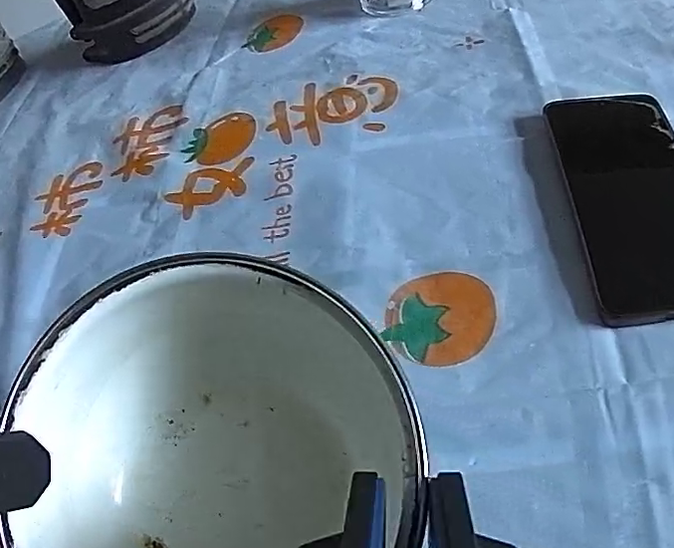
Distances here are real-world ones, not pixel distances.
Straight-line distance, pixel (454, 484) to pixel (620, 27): 42.9 cm.
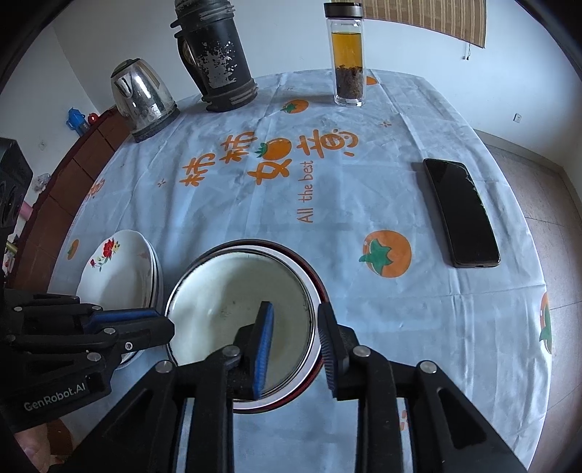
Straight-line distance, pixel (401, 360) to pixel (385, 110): 41.8 cm.
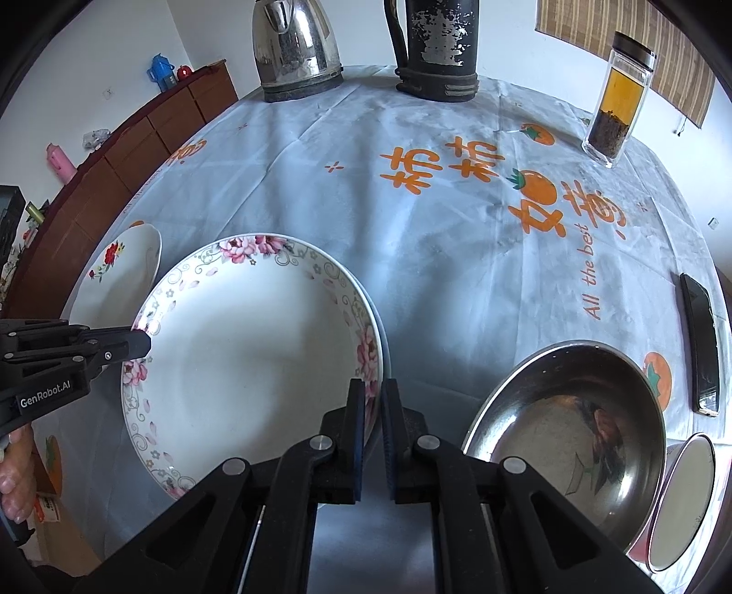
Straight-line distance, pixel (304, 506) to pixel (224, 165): 39.4 cm.
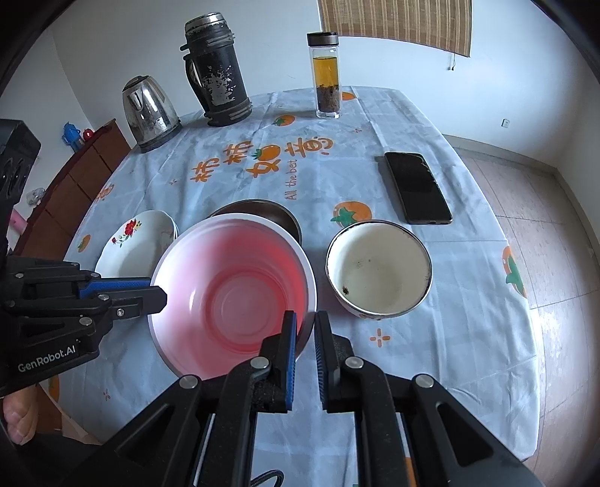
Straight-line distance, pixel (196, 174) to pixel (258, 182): 15.5 cm.
